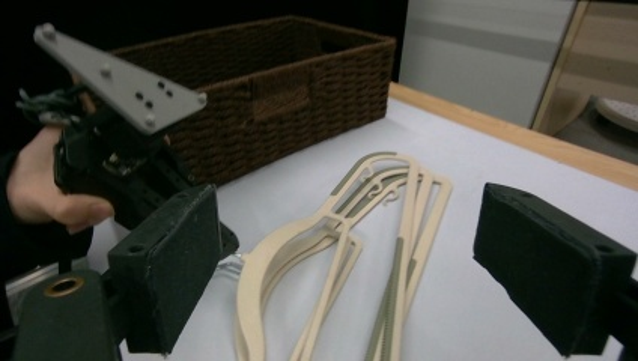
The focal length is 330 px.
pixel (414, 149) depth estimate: 441 millimetres.
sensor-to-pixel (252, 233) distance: 336 millimetres.
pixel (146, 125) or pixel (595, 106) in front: Pixel (146, 125).
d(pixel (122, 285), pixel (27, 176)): 221 millimetres.
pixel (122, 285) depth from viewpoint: 64 millimetres.
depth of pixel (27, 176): 218 millimetres.
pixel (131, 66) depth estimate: 206 millimetres.
